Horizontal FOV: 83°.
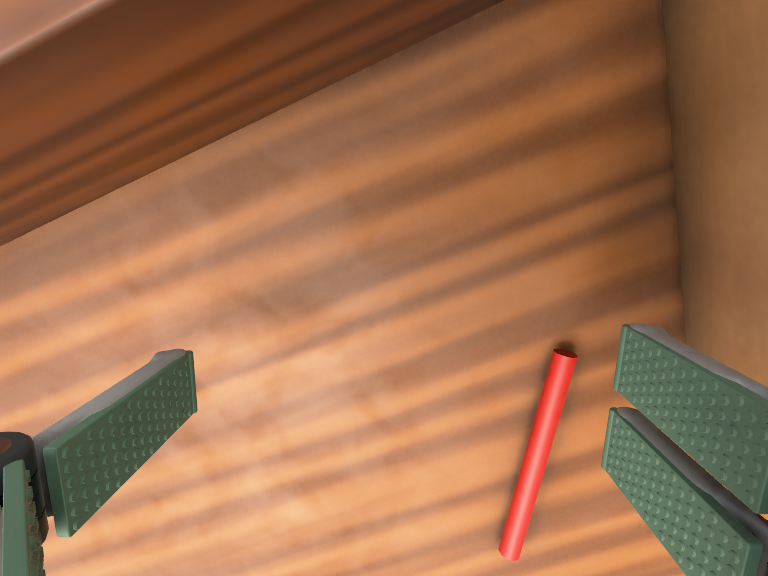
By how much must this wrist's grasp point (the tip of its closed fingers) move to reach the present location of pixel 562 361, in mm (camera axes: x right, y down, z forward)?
(81, -4, 40)

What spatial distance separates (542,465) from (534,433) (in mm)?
17

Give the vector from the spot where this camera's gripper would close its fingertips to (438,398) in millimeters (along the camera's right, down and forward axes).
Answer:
(23, 19, 59)

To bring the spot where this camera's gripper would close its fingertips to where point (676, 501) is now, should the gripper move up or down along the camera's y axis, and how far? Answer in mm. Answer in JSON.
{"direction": "down", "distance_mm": 23}

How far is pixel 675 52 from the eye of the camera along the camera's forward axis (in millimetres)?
182

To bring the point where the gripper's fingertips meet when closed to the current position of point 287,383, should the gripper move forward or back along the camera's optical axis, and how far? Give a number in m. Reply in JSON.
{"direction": "forward", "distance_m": 0.061}

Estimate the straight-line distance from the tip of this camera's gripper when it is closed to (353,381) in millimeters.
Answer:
64

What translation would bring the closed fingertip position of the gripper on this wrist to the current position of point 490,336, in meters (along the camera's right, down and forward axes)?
(0.048, -0.015, 0.050)

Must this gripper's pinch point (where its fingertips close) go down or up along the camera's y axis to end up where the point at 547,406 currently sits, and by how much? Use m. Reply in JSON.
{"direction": "down", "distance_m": 0.019}

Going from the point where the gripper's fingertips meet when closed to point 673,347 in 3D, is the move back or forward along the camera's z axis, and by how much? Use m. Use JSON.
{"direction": "back", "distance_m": 0.035}

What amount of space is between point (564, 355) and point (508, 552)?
116 millimetres

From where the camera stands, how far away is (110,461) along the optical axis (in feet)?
0.411

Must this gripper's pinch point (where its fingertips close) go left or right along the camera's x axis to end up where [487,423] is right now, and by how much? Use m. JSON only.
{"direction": "right", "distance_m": 0.049}

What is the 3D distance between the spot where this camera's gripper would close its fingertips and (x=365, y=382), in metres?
0.062

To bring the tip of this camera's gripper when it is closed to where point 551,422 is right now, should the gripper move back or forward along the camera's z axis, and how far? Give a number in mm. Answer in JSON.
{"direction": "forward", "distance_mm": 46}

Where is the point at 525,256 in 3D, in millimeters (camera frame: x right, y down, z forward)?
(69, -15, 212)

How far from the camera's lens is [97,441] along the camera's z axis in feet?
0.393

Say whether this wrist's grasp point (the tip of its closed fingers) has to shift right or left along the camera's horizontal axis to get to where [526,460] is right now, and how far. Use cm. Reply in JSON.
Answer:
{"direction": "right", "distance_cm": 6.8}

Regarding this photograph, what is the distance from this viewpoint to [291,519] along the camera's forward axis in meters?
0.250
